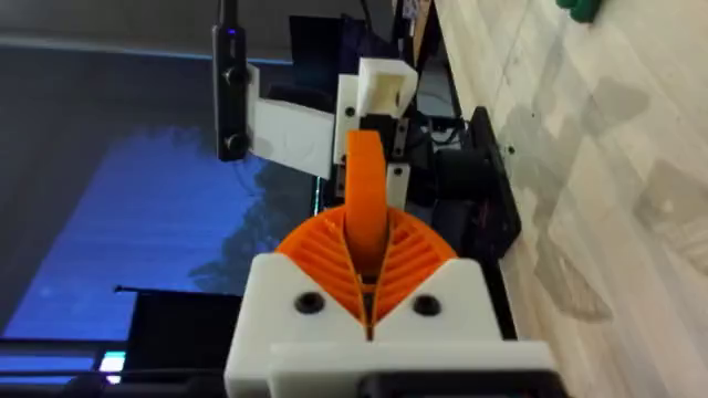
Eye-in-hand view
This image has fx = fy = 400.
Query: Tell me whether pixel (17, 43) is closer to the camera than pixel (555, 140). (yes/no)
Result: No
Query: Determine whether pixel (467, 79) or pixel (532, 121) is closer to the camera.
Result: Pixel (532, 121)
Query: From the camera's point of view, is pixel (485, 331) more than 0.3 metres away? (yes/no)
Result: No
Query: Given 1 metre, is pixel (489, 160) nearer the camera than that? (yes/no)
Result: Yes
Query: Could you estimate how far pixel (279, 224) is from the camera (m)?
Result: Approx. 2.608 metres
